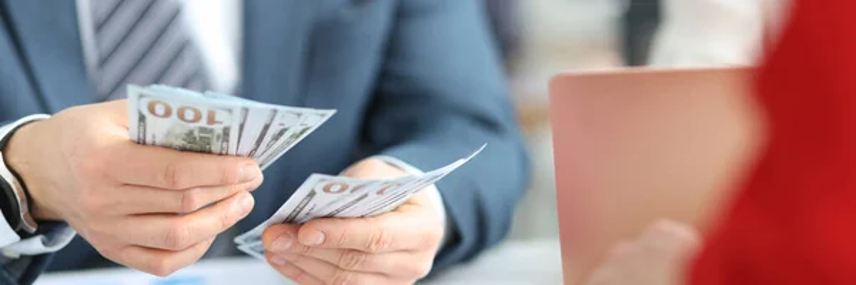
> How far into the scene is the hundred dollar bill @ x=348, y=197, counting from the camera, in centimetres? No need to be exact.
76 centimetres
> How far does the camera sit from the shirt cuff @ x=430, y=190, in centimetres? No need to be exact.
95 centimetres
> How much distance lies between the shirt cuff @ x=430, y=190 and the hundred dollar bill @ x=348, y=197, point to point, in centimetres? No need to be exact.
20 centimetres
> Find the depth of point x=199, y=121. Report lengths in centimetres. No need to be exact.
70 centimetres
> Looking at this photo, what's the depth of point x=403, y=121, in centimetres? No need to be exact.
115 centimetres
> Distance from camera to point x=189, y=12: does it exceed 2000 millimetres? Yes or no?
No
